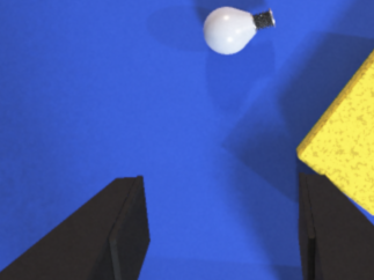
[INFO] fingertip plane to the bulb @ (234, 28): 9.0 in
